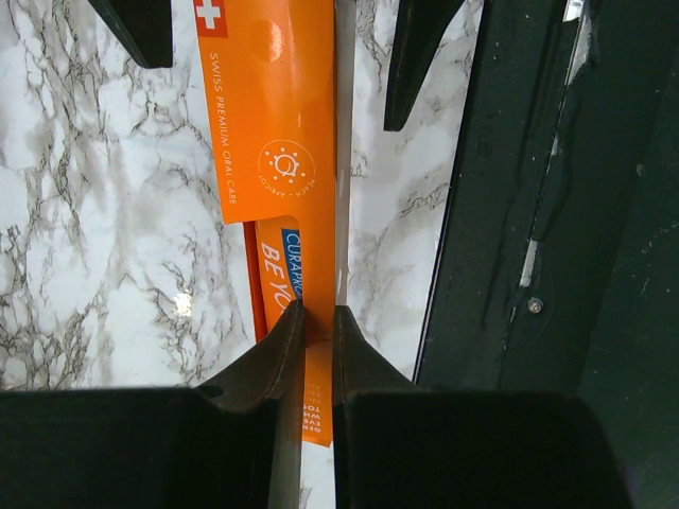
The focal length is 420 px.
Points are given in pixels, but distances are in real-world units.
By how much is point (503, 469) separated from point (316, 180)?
3.63 inches

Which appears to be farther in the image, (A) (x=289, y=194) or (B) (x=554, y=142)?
(B) (x=554, y=142)

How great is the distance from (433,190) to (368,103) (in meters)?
0.08

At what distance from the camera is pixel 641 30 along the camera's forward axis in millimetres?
268

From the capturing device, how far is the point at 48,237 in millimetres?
348

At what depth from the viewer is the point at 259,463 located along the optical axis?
0.198ft

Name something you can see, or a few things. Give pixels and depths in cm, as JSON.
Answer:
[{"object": "orange toothpaste box", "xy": [276, 106], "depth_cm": 10.3}]

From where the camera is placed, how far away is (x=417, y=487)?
2.9 centimetres

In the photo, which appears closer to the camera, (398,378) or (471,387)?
(398,378)

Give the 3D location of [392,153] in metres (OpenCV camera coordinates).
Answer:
(0.036, -0.078, 0.304)

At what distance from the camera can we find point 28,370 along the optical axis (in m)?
0.38

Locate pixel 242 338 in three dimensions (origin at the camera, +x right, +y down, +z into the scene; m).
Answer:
(-0.084, 0.067, 0.351)

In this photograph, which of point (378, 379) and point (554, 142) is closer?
point (378, 379)

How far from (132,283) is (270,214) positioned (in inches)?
11.00

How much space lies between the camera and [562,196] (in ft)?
0.97

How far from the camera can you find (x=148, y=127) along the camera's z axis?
318 mm

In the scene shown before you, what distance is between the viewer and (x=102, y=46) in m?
0.31

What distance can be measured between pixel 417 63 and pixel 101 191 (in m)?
0.32
